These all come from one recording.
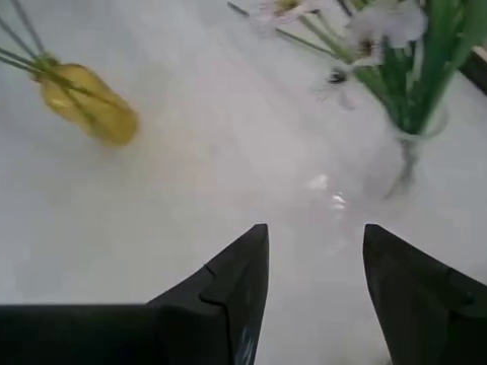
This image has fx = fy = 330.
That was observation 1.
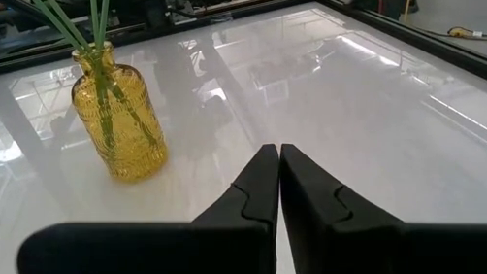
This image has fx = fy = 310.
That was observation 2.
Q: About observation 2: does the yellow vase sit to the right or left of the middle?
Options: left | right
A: left
